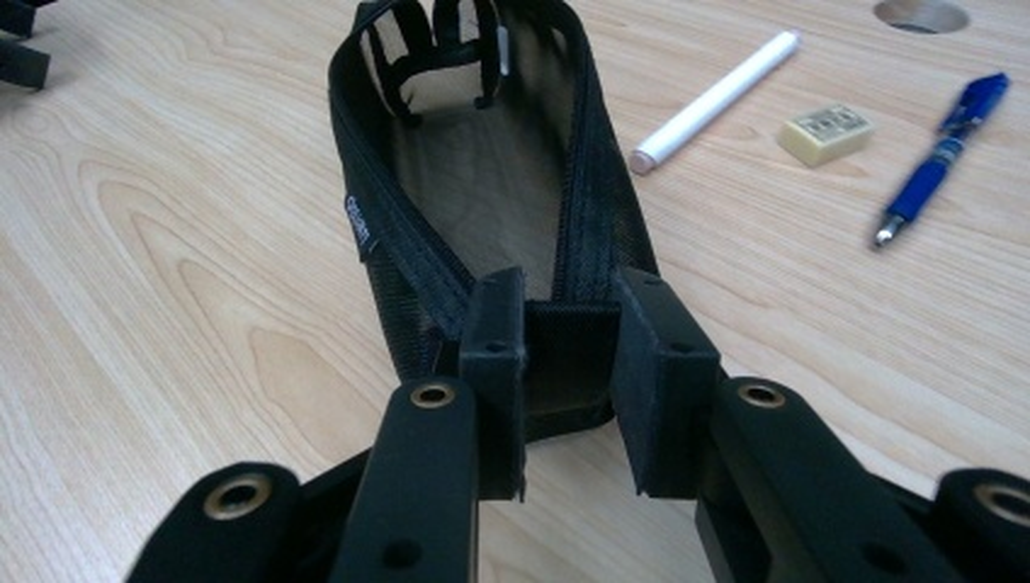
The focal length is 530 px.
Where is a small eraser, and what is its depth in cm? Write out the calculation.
Pixel: (824, 134)
Edge pixels: (786, 149), (866, 119)
Size in the image = √((866 − 786)² + (149 − 119)²) = 85 px
Actual size ≈ 3.7 cm
Distance from the camera = focal length × actual size ÷ size in the image = 530 × 3.7 ÷ 85 = 23.1 cm
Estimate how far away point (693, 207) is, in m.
0.227
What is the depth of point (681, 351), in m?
0.076
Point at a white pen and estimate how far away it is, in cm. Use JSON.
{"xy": [744, 76], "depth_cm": 27.0}
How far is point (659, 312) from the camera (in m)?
0.086
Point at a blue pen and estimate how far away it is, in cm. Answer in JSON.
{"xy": [982, 93], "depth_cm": 25.0}
